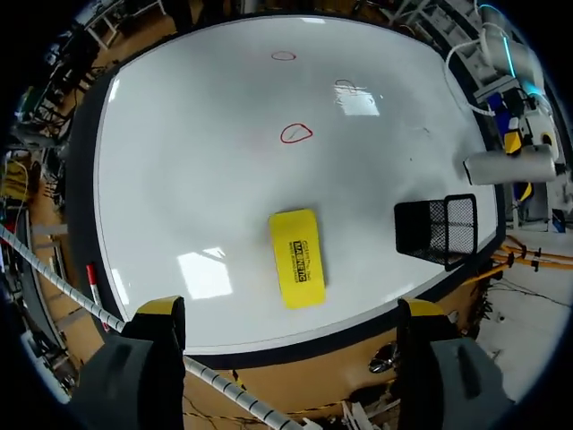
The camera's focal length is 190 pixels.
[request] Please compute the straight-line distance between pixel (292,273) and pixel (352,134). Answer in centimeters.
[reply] 19.4
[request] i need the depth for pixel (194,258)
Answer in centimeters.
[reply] 21.0
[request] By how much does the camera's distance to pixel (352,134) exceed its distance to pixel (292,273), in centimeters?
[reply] 3.2
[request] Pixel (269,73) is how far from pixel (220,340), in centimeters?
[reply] 39.4
